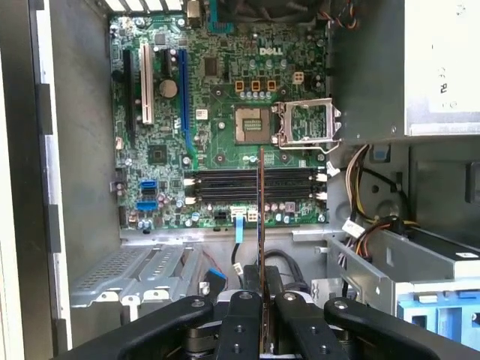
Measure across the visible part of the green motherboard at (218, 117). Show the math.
Actual span ≈ 22.6 cm
Edges: (218, 31), (218, 227)
Span in the image = 227 − 31 = 196 px
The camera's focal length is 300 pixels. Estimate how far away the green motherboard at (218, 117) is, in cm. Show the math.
Distance = focal length × actual span ÷ span in the image = 300 × 22.6 ÷ 196 = 34.6 cm
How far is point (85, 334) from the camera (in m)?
0.27
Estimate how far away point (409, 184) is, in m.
0.37
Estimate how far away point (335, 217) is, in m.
0.37
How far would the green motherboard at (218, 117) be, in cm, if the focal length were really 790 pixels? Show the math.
Distance = focal length × actual span ÷ span in the image = 790 × 22.6 ÷ 196 = 91.1 cm
